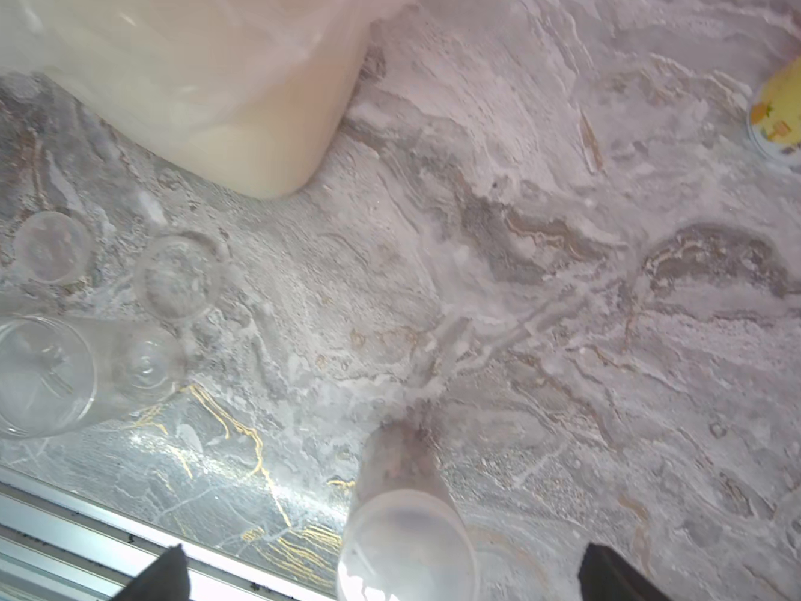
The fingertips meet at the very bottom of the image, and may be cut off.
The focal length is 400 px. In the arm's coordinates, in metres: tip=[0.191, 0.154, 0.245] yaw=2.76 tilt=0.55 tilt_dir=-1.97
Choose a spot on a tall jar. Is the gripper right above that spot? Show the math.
Tall jar: pixel (403, 551)
Going straight down, the gripper lands at: (382, 494)
Error right in the picture ≈ 0.008 m
Error up in the picture ≈ -0.017 m
Picture right, in the arm's axes = (cos(yaw), sin(yaw)) = (cos(2.76), sin(2.76)) = (-0.928, 0.372)
Picture up, in the arm's axes = (-sin(yaw), cos(yaw)) = (-0.372, -0.928)
Move = error right × picture right + error up × picture up = 0.008 × (-0.928, 0.372) + (-0.017) × (-0.372, -0.928) = (-0.001, 0.019) m
Target = tip + move = (0.191, 0.154) + (-0.001, 0.019) = (0.190, 0.173) m
Distance to move = √((-0.001)² + 0.019²) = 0.019 m
Lined up (within 0.02 m)? 0.019 < 0.02, so yes
